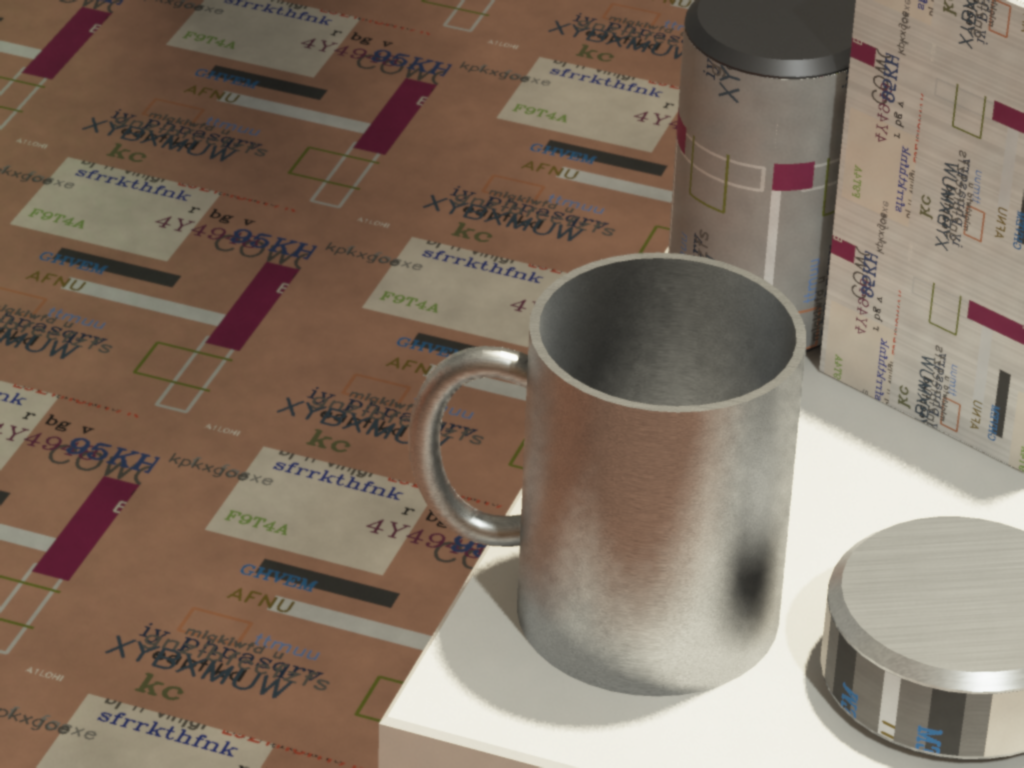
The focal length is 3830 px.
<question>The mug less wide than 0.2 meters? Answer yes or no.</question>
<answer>Yes.</answer>
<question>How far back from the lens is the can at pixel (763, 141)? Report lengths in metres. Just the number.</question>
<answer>1.3</answer>
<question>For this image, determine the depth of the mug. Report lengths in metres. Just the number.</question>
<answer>1.1</answer>
